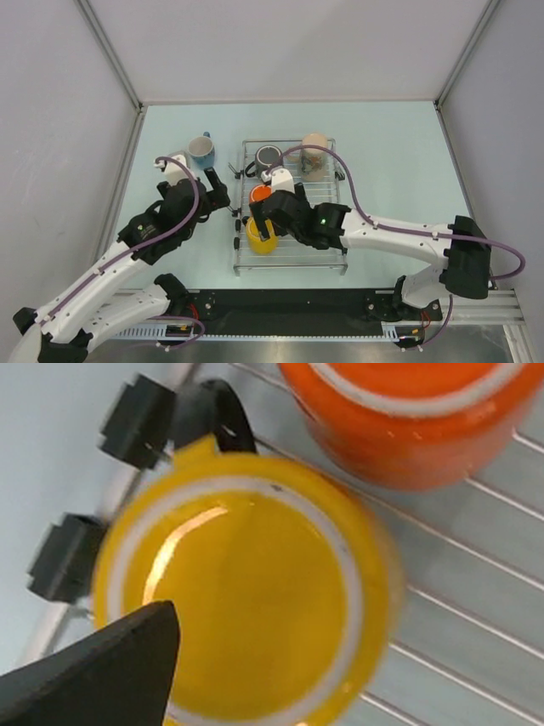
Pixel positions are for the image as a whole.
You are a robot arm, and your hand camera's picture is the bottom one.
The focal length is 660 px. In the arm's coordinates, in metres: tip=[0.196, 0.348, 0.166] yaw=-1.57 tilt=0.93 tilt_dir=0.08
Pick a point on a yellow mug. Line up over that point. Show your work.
Yellow mug: pixel (236, 598)
Spot straight below the gripper: (375, 610)
Gap right in the picture ≈ -0.036 m
Gap up in the picture ≈ 0.003 m
Picture right, in the arm's axes = (cos(yaw), sin(yaw)) = (cos(-1.57), sin(-1.57)) = (0.001, -1.000)
Picture up, in the arm's axes = (-sin(yaw), cos(yaw)) = (1.000, 0.001)
Move = gap right · picture right + gap up · picture up = -0.036 · (0.001, -1.000) + 0.003 · (1.000, 0.001) = (0.003, 0.036) m
Goal = tip + move = (0.196, 0.348) + (0.003, 0.036) = (0.199, 0.384) m
Distance to move = √(0.003² + 0.036²) = 0.036 m
Lined up before the move (within 0.02 m)? 0.036 ≥ 0.02, so no
